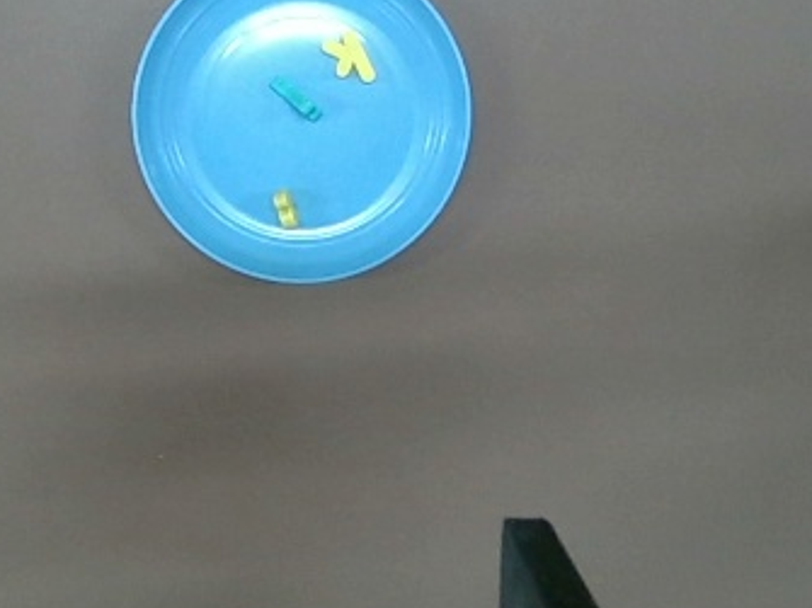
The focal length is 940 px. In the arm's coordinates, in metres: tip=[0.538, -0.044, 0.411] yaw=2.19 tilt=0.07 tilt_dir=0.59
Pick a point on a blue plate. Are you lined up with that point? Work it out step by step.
Blue plate: pixel (296, 168)
Going straight down, the gripper lands at: (270, 178)
Offset right in the picture ~ 0.015 m
Offset up in the picture ~ 0.005 m
Picture right, in the arm's axes = (cos(yaw), sin(yaw)) = (cos(2.19), sin(2.19)) = (-0.580, 0.814)
Picture up, in the arm's axes = (-sin(yaw), cos(yaw)) = (-0.814, -0.580)
Move = offset right * picture right + offset up * picture up = 0.015 * (-0.580, 0.814) + 0.005 * (-0.814, -0.580) = (-0.013, 0.009) m
Target = tip + move = (0.538, -0.044) + (-0.013, 0.009) = (0.525, -0.035) m
Distance to move = sqrt((-0.013)**2 + 0.009**2) = 0.016 m
Lined up (within 0.02 m)? 0.016 < 0.02, so yes
